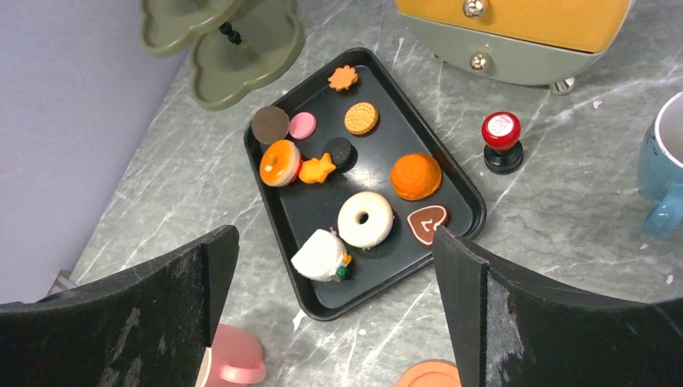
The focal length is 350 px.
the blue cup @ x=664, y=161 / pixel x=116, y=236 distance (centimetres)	77.3
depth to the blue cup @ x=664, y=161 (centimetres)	25.4
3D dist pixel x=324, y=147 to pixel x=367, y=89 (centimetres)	11.0
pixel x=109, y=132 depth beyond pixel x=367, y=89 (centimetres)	17.2
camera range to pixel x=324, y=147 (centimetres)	49.2
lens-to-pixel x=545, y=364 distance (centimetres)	6.5
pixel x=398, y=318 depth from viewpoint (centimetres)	38.3
